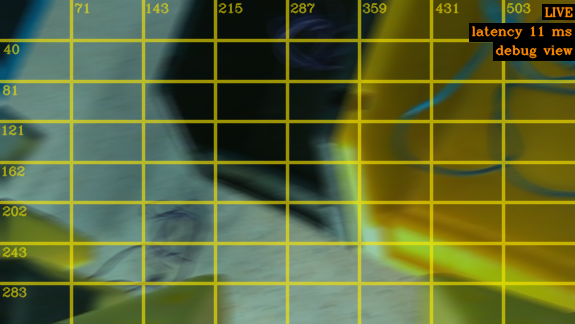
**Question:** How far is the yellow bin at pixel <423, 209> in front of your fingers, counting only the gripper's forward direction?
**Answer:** About 10.1 cm along the axis.

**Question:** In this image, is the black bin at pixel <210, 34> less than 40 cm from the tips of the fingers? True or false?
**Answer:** True

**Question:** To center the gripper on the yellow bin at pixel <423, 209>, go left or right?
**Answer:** My answer: right.

